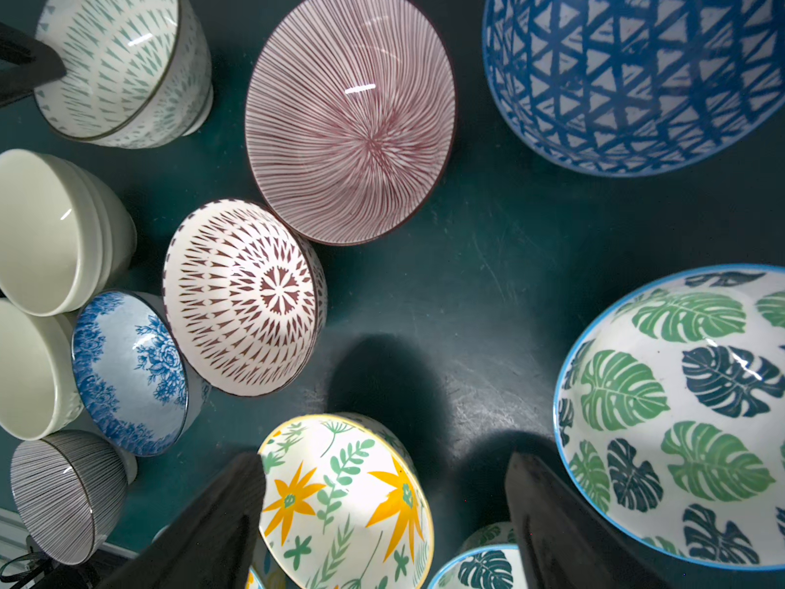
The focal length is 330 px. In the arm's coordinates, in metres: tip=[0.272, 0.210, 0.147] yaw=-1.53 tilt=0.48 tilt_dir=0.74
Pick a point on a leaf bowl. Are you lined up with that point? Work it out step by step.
Leaf bowl: at (713, 407)
Spot straight below the gripper: (437, 348)
Offset right in the picture ≈ 0.148 m
Offset up in the picture ≈ -0.016 m
Picture right, in the arm's axes = (cos(yaw), sin(yaw)) = (cos(-1.53), sin(-1.53)) = (0.041, -0.999)
Picture up, in the arm's axes = (-sin(yaw), cos(yaw)) = (0.999, 0.041)
Move = offset right × picture right + offset up × picture up = 0.148 × (0.041, -0.999) + (-0.016) × (0.999, 0.041) = (-0.010, -0.149) m
Target = tip + move = (0.272, 0.210) + (-0.010, -0.149) = (0.262, 0.061) m
Length of the move = √((-0.010)² + (-0.149)²) = 0.149 m
Lined up (within 0.02 m)? 0.149 ≥ 0.02, so no
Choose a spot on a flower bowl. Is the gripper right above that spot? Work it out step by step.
Flower bowl: at (345, 499)
Spot straight below the gripper: (437, 348)
Offset right in the picture ≈ -0.065 m
Offset up in the picture ≈ -0.112 m
Picture right, in the arm's axes = (cos(yaw), sin(yaw)) = (cos(-1.53), sin(-1.53)) = (0.041, -0.999)
Picture up, in the arm's axes = (-sin(yaw), cos(yaw)) = (0.999, 0.041)
Move = offset right × picture right + offset up × picture up = -0.065 × (0.041, -0.999) + (-0.112) × (0.999, 0.041) = (-0.115, 0.060) m
Target = tip + move = (0.272, 0.210) + (-0.115, 0.060) = (0.157, 0.270) m
Length of the move = √((-0.115)² + 0.060²) = 0.130 m
Lined up (within 0.02 m)? 0.130 ≥ 0.02, so no
